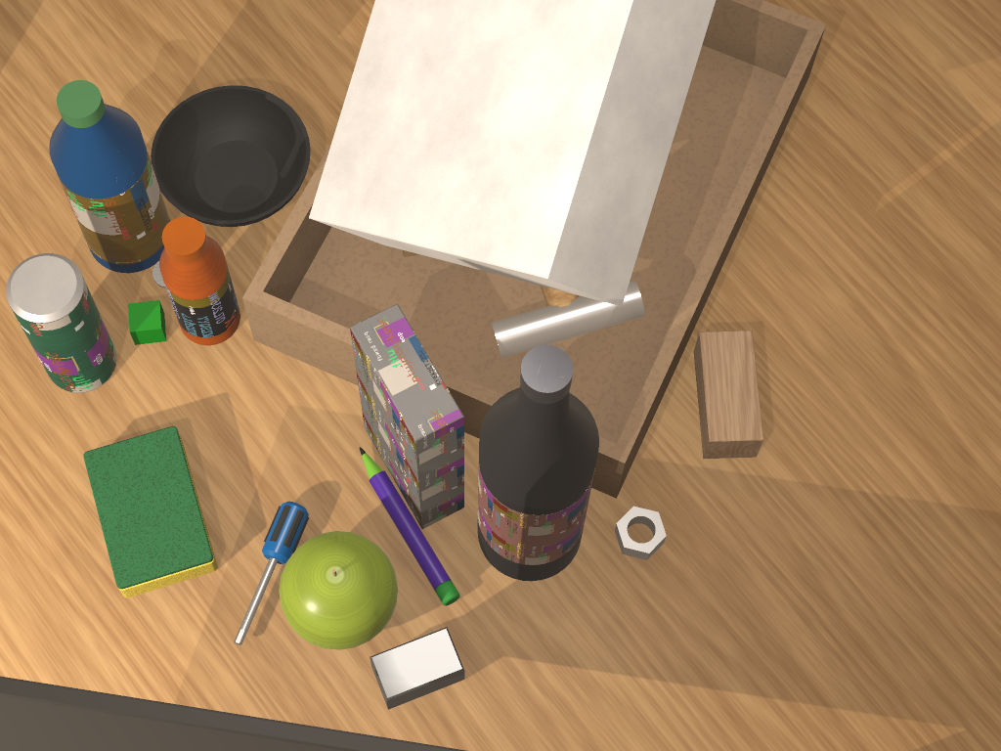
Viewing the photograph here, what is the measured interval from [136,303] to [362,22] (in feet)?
1.025

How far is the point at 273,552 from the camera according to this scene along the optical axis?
126.2 centimetres

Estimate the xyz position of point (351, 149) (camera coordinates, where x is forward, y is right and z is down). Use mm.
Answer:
(1265, -106, -161)

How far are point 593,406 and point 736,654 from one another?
21.2 centimetres

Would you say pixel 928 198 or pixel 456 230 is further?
pixel 928 198

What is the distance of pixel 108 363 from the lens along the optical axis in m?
1.314

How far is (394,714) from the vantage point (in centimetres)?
124.0

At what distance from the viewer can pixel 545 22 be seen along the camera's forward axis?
1.165 meters

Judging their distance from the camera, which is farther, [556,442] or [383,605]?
[383,605]

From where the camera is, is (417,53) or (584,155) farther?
(417,53)

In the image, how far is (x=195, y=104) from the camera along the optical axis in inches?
54.70

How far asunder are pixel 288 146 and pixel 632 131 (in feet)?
1.162

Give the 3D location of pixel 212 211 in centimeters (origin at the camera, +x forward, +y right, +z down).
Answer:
(138.2, -22.4, -12.7)

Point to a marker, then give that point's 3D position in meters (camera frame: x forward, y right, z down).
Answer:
(411, 532), at (1.277, -0.064, 0.113)

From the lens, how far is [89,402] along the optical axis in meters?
1.327

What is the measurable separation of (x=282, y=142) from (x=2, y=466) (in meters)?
0.331

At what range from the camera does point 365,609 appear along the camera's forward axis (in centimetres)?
120.1

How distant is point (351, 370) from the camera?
131.2 centimetres
